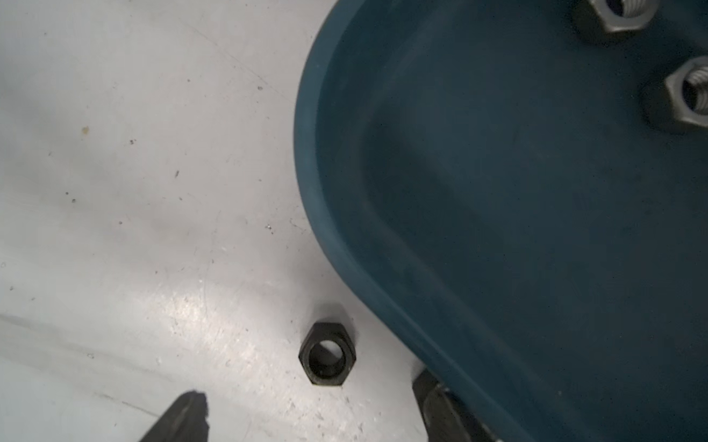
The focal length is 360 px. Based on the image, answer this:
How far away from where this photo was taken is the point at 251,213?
0.497 feet

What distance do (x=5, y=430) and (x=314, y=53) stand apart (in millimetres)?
206

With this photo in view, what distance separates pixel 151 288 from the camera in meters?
0.15

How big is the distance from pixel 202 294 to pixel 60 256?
66 millimetres

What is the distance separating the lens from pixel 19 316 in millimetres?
150

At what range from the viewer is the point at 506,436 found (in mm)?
92

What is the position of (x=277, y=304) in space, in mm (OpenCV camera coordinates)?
(-34, 33, 154)

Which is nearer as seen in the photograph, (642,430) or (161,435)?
(161,435)

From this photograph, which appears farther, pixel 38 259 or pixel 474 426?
pixel 38 259

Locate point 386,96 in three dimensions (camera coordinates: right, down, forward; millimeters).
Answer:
(13, -48, 148)

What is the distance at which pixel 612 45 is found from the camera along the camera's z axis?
0.15 metres

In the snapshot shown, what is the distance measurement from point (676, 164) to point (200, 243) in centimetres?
19.5

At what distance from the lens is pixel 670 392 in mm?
160

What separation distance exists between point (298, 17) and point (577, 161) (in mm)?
127

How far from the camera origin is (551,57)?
15.1 cm

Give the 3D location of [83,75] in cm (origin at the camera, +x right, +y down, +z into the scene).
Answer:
(-11.9, -6.0, 14.5)

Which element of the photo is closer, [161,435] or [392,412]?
[161,435]

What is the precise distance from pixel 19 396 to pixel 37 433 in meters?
0.02

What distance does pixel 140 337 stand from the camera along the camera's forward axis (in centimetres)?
15.3

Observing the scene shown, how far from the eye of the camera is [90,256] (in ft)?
0.49

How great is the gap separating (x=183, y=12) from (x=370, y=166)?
0.332 feet
